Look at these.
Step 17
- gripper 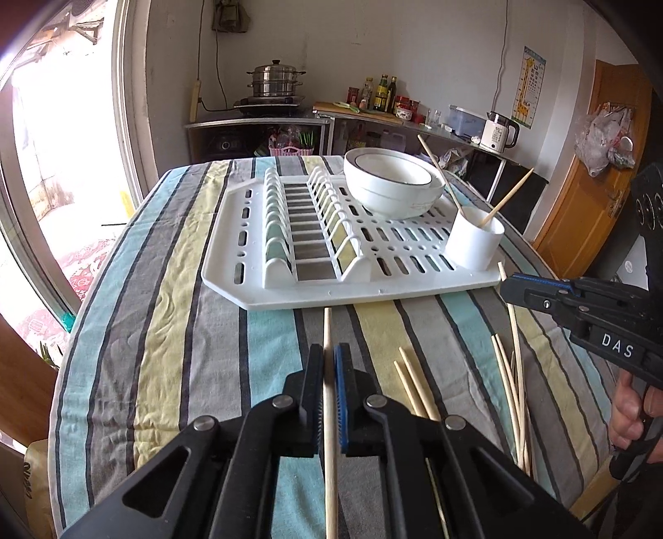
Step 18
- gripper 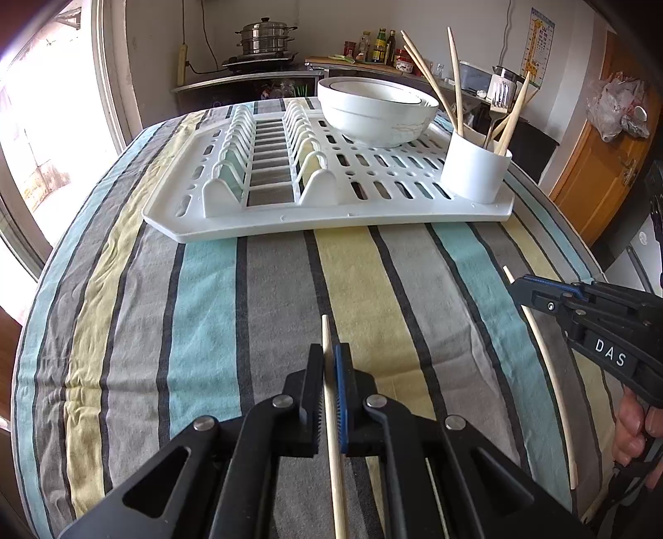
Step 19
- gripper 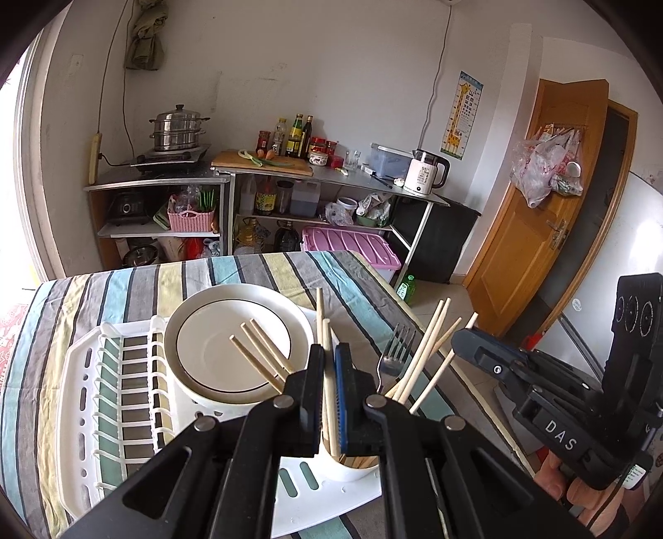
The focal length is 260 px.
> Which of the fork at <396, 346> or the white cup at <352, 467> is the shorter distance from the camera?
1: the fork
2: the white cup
2
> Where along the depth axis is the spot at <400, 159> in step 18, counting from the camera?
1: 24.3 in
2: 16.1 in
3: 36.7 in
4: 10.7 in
4
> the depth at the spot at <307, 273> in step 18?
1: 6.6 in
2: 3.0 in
1
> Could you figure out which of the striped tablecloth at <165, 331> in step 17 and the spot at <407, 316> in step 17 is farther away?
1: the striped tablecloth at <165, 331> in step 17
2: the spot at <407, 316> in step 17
2
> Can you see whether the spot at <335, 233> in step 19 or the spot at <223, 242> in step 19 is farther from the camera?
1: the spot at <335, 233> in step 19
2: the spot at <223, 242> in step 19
1
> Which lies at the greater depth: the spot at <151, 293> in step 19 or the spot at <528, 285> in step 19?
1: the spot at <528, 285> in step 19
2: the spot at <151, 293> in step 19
1
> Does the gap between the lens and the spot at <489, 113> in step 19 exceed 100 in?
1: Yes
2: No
2
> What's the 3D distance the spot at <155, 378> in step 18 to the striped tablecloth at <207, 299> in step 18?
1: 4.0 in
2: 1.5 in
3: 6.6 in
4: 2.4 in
4
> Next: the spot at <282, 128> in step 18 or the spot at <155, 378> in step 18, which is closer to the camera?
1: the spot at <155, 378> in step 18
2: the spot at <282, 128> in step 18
1
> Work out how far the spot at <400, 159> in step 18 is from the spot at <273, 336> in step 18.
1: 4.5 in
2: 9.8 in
2
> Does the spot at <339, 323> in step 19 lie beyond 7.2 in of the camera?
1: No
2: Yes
2
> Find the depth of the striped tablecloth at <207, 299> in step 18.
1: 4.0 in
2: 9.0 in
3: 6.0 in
3
